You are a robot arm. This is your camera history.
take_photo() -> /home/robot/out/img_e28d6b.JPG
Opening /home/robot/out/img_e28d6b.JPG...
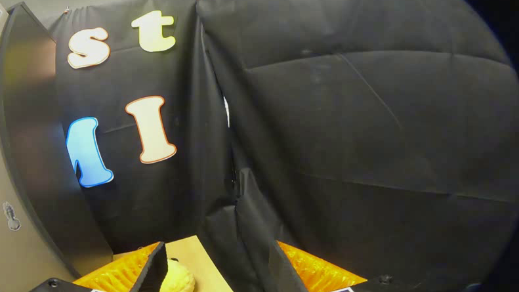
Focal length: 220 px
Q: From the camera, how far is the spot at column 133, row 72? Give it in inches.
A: Roughly 28.1 in
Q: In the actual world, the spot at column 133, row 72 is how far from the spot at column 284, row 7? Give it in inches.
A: Roughly 25.7 in
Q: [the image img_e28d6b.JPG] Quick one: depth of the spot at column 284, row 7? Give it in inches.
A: Roughly 21.1 in
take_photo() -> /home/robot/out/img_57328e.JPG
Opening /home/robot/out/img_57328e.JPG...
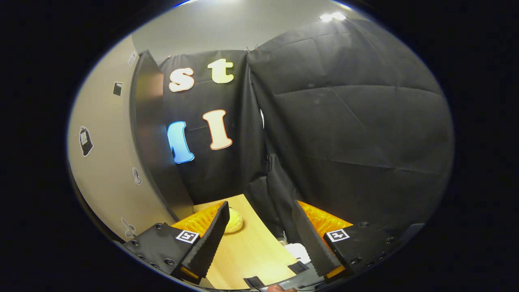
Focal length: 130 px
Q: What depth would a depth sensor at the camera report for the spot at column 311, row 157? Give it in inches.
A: Roughly 24.6 in
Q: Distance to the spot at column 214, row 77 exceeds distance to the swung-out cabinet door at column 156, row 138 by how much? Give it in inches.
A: Roughly 17.4 in
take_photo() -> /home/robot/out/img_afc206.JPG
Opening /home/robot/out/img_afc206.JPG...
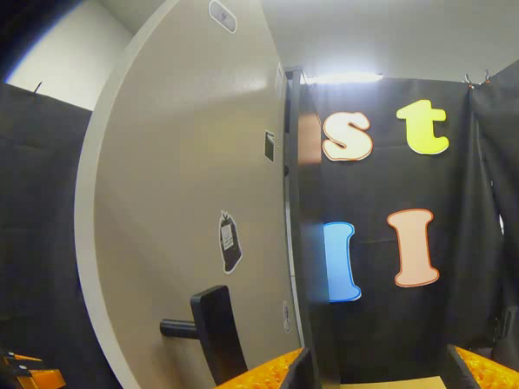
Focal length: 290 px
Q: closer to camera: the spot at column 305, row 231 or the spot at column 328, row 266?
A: The spot at column 305, row 231
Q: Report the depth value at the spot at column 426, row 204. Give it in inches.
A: Roughly 33.4 in
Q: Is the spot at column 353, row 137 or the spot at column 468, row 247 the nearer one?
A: The spot at column 468, row 247
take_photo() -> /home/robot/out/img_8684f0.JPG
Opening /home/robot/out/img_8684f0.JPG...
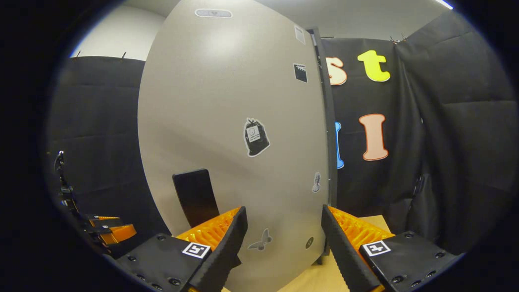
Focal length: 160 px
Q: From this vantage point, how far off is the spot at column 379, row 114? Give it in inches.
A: Roughly 28.3 in
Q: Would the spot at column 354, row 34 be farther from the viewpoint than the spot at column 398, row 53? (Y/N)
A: Y
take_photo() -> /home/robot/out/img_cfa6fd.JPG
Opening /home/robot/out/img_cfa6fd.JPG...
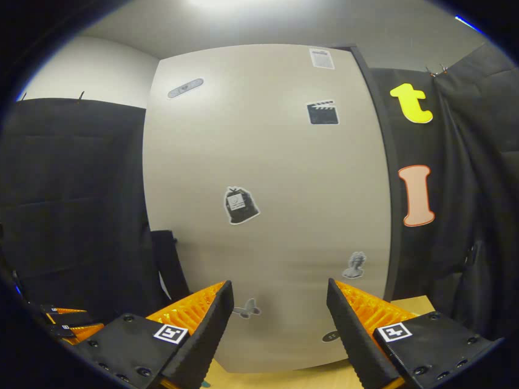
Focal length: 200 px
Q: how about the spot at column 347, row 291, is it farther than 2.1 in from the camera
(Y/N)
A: Y
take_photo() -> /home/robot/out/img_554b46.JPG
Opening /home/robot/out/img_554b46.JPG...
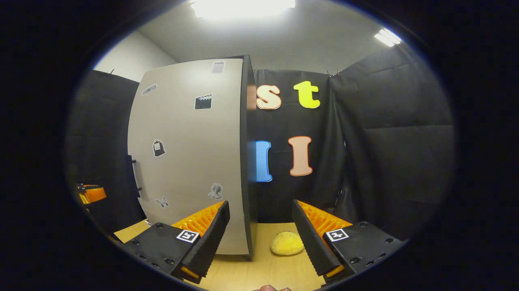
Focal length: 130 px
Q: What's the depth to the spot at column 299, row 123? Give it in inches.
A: Roughly 34.7 in
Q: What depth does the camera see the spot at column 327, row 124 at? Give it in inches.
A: Roughly 34.3 in
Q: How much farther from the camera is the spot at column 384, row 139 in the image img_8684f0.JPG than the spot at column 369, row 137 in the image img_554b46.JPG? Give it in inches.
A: 7.6 in
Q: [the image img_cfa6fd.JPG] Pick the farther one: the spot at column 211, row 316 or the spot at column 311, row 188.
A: The spot at column 311, row 188
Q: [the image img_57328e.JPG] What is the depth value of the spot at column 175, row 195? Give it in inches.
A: Roughly 16.1 in
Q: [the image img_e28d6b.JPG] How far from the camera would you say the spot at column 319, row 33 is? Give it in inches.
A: Roughly 19.6 in
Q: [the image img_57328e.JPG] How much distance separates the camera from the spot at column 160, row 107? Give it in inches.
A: Roughly 16.2 in
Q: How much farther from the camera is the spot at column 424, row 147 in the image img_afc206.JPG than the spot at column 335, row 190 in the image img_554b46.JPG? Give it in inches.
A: 5.6 in
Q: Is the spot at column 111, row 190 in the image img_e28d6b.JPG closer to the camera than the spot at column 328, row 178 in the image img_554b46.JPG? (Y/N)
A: Y
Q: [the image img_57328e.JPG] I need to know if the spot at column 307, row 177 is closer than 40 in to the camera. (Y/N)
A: Y
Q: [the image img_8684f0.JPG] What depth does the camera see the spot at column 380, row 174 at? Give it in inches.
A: Roughly 28.9 in
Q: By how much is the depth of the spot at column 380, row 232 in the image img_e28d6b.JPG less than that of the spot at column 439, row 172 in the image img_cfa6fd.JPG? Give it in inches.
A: 5.0 in
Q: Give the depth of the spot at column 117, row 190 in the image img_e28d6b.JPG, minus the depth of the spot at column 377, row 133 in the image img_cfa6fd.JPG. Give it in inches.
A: 17.9 in
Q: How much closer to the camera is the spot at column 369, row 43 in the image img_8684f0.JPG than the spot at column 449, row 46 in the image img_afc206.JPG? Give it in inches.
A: 7.1 in
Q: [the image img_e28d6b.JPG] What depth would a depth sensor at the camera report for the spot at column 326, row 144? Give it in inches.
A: Roughly 22.3 in
